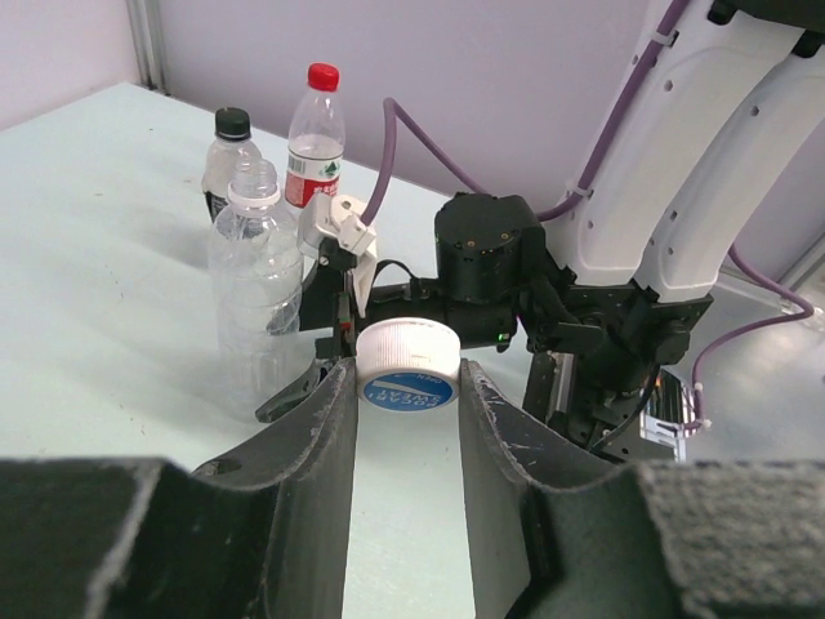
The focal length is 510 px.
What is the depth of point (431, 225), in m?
0.663
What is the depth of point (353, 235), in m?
0.308
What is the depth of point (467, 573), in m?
0.368
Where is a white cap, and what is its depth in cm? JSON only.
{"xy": [407, 357], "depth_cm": 13.1}
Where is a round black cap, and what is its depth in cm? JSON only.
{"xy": [230, 119], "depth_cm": 44.4}
